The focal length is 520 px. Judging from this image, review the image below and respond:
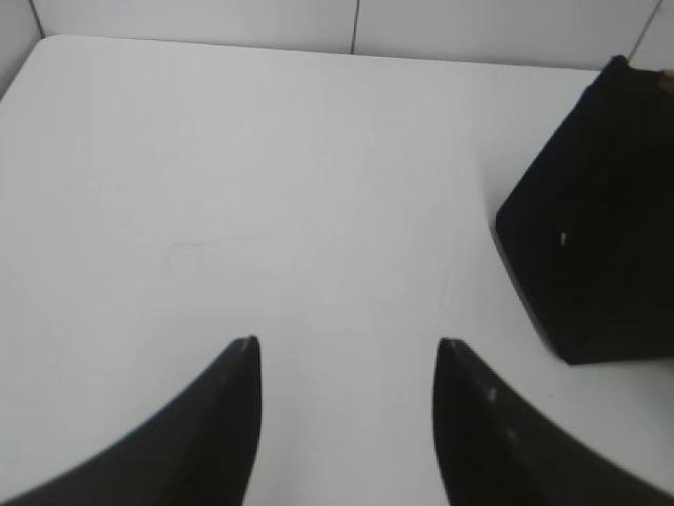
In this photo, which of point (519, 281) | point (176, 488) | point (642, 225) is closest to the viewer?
point (176, 488)

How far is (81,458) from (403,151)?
0.423 meters

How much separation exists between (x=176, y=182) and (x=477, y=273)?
1.009 ft

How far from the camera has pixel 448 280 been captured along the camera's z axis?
0.459 m

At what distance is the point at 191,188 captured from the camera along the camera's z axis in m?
0.518

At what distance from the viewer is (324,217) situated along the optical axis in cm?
50.4

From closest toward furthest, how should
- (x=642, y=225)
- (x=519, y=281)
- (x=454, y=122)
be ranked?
(x=642, y=225), (x=519, y=281), (x=454, y=122)

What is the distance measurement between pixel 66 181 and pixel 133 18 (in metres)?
0.294

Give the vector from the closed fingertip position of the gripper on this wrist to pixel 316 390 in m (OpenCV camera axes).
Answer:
(-0.019, 0.079, 0.258)

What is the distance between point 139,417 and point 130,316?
0.086m

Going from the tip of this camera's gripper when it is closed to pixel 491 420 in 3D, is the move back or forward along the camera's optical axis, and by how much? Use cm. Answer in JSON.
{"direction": "back", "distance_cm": 3.7}

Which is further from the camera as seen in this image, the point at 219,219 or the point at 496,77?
the point at 496,77

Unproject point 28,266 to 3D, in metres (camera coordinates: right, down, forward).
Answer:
(-0.260, 0.023, 0.436)

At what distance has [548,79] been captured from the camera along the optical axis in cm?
72.3

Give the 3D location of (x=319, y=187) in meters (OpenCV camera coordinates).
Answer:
(-0.021, -0.053, 0.534)

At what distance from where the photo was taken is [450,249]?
19.13 inches

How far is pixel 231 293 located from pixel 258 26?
16.89 inches

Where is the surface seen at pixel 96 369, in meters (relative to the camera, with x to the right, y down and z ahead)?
(-0.176, 0.095, 0.376)

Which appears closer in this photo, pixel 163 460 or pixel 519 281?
pixel 163 460

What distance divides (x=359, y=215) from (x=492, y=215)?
0.442ft

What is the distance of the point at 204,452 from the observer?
0.252 ft

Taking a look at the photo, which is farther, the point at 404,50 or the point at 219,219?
the point at 404,50

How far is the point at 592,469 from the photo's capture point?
2.76 inches

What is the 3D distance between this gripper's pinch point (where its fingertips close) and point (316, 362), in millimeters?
282

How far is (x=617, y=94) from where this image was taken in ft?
1.134

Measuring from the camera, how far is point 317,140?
1.938ft

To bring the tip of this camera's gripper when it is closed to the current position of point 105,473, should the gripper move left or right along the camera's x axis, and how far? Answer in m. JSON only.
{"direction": "left", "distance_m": 0.033}
